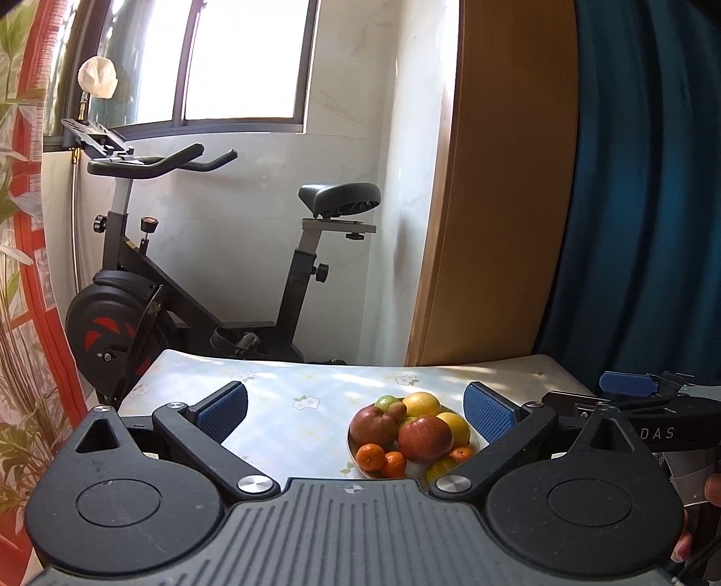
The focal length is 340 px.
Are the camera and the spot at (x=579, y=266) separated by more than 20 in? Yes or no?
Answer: yes
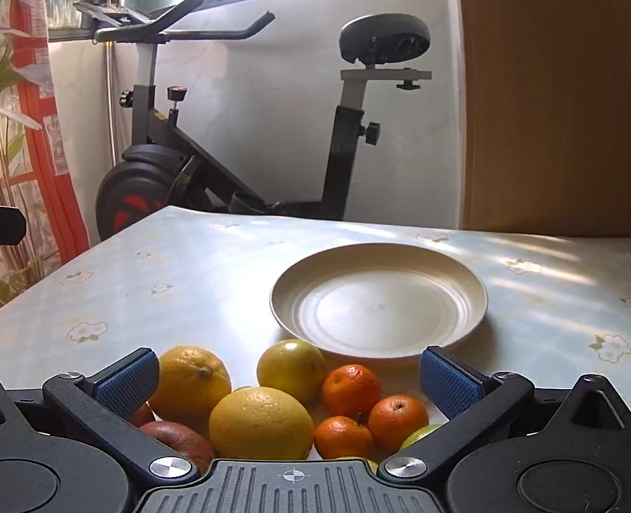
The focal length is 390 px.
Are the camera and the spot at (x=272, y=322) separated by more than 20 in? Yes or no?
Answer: no
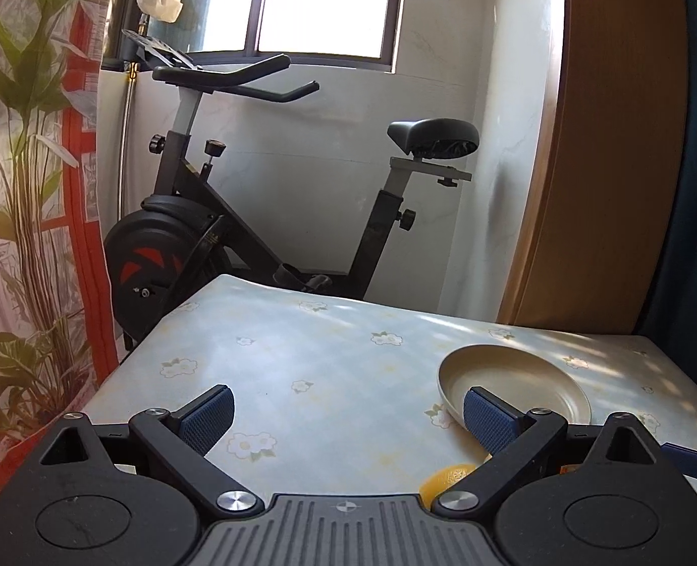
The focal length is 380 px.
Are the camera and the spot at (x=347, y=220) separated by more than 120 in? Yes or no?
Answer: no
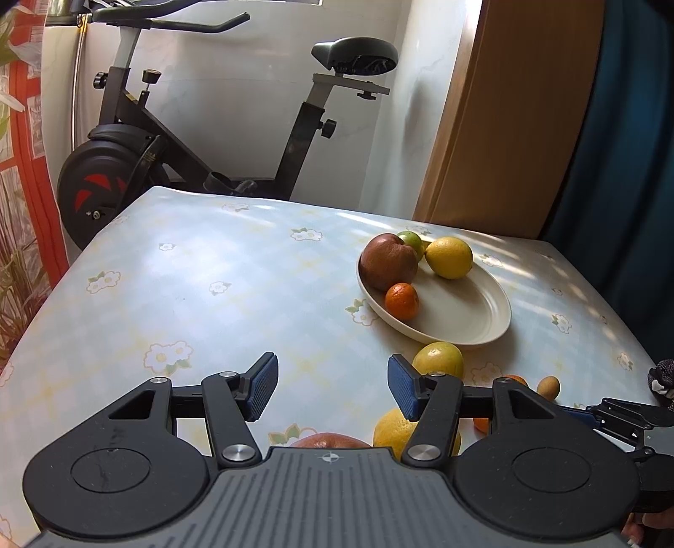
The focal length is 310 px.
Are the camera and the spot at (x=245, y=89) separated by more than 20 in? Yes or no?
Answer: yes
